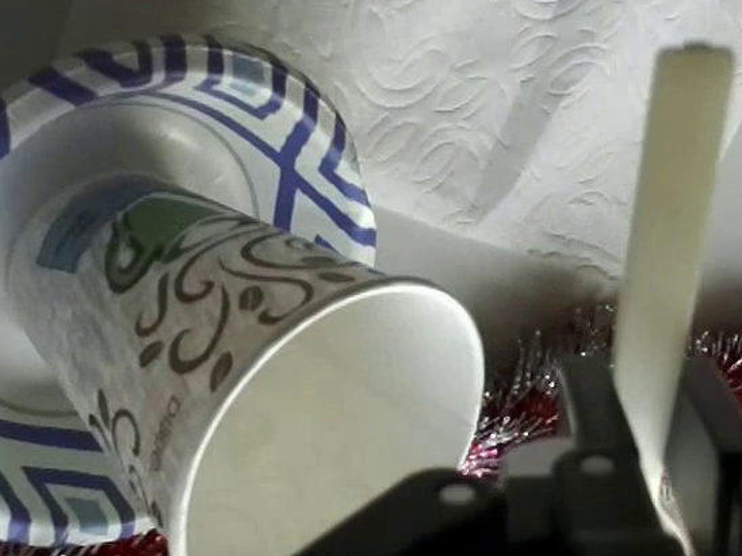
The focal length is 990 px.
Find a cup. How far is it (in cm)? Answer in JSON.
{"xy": [192, 305], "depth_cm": 21.7}
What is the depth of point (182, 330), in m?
0.214
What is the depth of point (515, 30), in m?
0.360
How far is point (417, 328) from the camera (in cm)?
22.8
